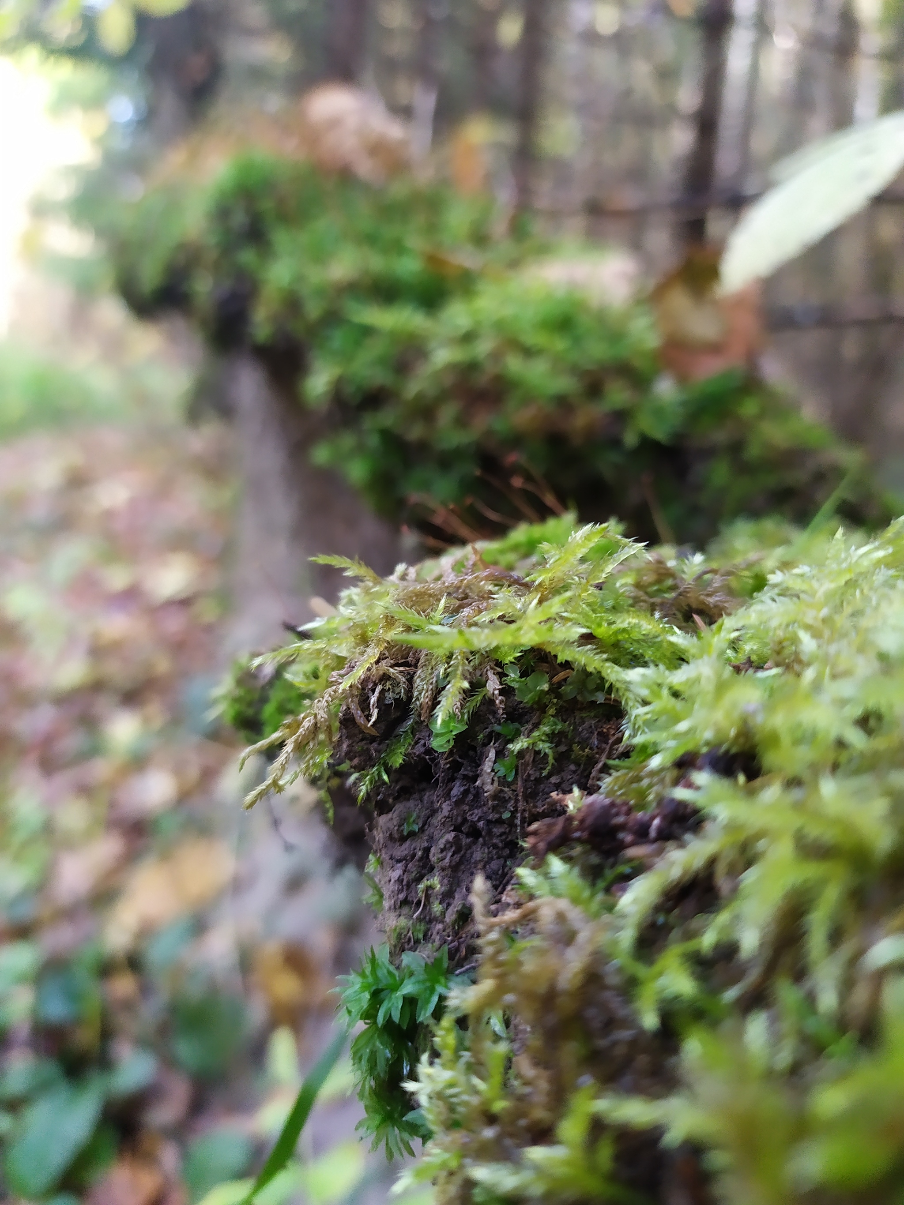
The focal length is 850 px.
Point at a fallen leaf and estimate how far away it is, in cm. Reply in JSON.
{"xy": [705, 320], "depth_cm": 22.9}
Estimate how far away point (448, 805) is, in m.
0.11
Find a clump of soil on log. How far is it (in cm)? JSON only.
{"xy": [465, 812], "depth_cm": 10.5}
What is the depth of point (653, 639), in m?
0.10
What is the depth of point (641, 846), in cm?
8.7
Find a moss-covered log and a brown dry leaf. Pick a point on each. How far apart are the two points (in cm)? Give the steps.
Moss-covered log: pixel (470, 360), depth ≈ 21.5 cm
Brown dry leaf: pixel (302, 136), depth ≈ 31.7 cm
Difference across the image ≈ 12.8 cm
Depth difference = 31.7 - 21.5 = 10.2 cm
Distance = √(difference across the image² + depth difference²) = √(12.8² + 10.2²) = 16.4 cm
